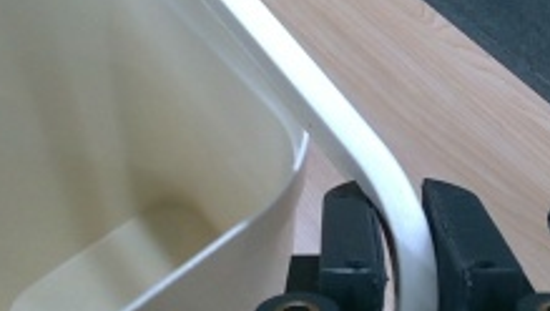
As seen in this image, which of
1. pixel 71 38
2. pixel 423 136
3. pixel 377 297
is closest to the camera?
pixel 377 297

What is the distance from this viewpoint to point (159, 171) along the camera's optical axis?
346mm

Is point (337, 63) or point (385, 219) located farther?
point (337, 63)

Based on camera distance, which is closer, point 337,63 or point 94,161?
point 94,161

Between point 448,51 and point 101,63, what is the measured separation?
1.258ft

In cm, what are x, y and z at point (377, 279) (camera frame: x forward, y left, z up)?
(7.4, -1.4, -1.7)

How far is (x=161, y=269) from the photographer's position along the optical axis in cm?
35.9

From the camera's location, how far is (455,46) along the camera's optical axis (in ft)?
1.826

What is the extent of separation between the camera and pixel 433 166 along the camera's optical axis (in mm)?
482

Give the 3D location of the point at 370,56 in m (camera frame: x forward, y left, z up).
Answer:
(0.556, -0.098, 0.101)

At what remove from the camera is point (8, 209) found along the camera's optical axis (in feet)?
1.035

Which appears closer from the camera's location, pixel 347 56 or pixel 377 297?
pixel 377 297

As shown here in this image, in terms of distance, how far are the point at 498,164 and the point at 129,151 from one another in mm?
323

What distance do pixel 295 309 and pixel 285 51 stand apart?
5.0cm

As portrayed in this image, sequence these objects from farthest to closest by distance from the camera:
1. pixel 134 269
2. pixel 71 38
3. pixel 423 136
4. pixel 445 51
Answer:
1. pixel 445 51
2. pixel 423 136
3. pixel 134 269
4. pixel 71 38

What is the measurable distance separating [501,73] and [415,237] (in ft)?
1.643

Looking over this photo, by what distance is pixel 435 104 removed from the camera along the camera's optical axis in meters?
0.519

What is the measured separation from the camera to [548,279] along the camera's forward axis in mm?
417

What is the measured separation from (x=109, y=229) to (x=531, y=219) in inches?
13.28

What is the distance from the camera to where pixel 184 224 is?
0.371 meters

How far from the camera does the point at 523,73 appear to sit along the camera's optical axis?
1295 millimetres

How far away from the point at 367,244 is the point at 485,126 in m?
0.463

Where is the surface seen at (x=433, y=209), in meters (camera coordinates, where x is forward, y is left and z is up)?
(0.091, -0.027, -0.009)
